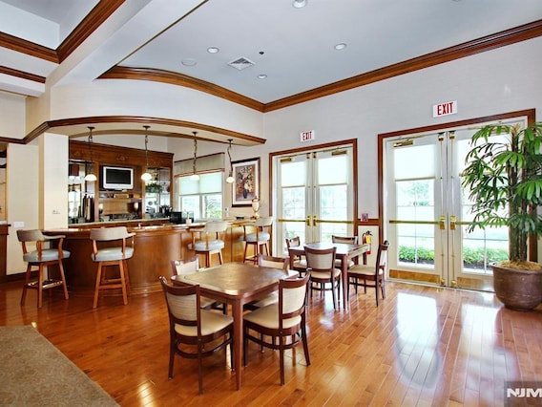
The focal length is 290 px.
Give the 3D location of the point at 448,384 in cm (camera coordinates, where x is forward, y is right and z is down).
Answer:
(231, 137, 139)

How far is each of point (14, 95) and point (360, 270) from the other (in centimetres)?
676

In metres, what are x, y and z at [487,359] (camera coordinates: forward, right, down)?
(2.66, 1.91, 1.38)

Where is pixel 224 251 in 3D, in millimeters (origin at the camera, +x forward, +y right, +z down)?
(5884, -948, 980)

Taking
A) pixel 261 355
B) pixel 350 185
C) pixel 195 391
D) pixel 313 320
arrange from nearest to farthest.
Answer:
pixel 195 391, pixel 261 355, pixel 313 320, pixel 350 185

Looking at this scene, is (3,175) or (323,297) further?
(3,175)

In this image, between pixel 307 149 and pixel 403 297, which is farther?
pixel 307 149

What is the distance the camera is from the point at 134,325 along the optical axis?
3.39 metres

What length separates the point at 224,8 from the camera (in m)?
3.45

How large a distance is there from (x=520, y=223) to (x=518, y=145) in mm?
1231

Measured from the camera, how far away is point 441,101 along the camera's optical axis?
15.8 feet

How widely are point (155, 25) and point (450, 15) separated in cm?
364

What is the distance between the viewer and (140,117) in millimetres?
4798

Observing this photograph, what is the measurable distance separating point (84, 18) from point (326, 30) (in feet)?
10.4

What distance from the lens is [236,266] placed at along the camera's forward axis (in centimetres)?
322

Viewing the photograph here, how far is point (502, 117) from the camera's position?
4.36 m

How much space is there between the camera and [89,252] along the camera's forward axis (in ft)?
14.6

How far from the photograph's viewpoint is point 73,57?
3905 mm

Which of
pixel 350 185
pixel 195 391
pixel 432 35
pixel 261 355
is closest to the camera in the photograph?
pixel 195 391

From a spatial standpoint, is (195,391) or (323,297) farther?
(323,297)

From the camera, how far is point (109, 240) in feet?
13.4

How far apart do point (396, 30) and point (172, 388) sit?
491 cm

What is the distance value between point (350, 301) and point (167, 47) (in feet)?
14.9
